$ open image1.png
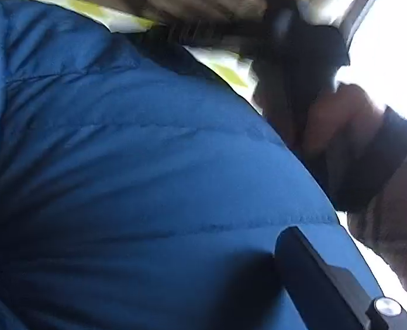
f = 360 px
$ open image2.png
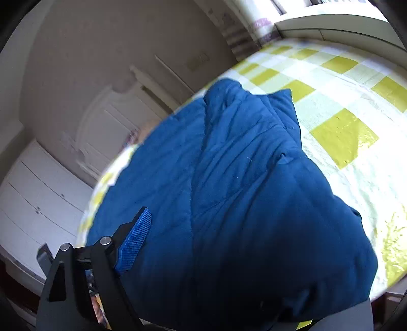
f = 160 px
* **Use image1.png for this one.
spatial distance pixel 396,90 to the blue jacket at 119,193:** 122.8 centimeters
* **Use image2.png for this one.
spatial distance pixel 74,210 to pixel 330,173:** 255.3 centimeters
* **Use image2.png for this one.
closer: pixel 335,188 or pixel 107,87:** pixel 335,188
